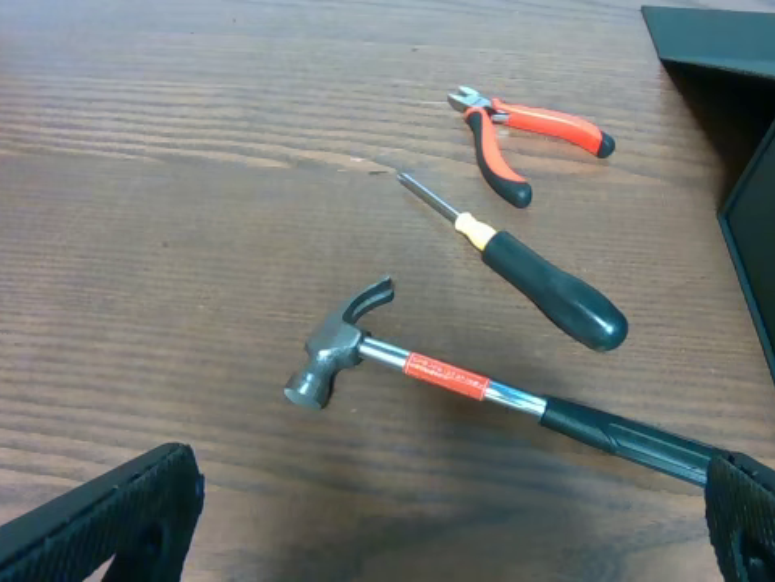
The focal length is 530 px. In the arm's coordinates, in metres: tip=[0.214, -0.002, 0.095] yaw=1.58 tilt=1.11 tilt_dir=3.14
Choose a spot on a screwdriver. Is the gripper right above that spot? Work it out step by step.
Screwdriver: pixel (570, 301)
Going straight down, the gripper lands at: (444, 577)
Gap right in the image ≈ 0.053 m
Gap up in the image ≈ 0.107 m
Image right, in the arm's axes = (cos(yaw), sin(yaw)) = (cos(1.58), sin(1.58)) = (-0.009, 1.000)
Image up, in the arm's axes = (-sin(yaw), cos(yaw)) = (-1.000, -0.009)
Move = gap right × image right + gap up × image up = 0.053 × (-0.009, 1.000) + 0.107 × (-1.000, -0.009) = (-0.107, 0.052) m
Goal = tip + move = (0.214, -0.002) + (-0.107, 0.052) = (0.107, 0.050) m
Distance to move = √((-0.107)² + 0.052²) = 0.119 m
Lined up (within 0.02 m)? 0.119 ≥ 0.02, so no
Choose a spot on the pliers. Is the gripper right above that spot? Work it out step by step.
Pliers: pixel (488, 112)
Going straight down, the gripper lands at: (444, 577)
Gap right in the image ≈ 0.020 m
Gap up in the image ≈ 0.253 m
Image right, in the arm's axes = (cos(yaw), sin(yaw)) = (cos(1.58), sin(1.58)) = (-0.009, 1.000)
Image up, in the arm's axes = (-sin(yaw), cos(yaw)) = (-1.000, -0.009)
Move = gap right × image right + gap up × image up = 0.020 × (-0.009, 1.000) + 0.253 × (-1.000, -0.009) = (-0.253, 0.018) m
Goal = tip + move = (0.214, -0.002) + (-0.253, 0.018) = (-0.039, 0.016) m
Distance to move = √((-0.253)² + 0.018²) = 0.254 m
Lined up (within 0.02 m)? 0.254 ≥ 0.02, so no
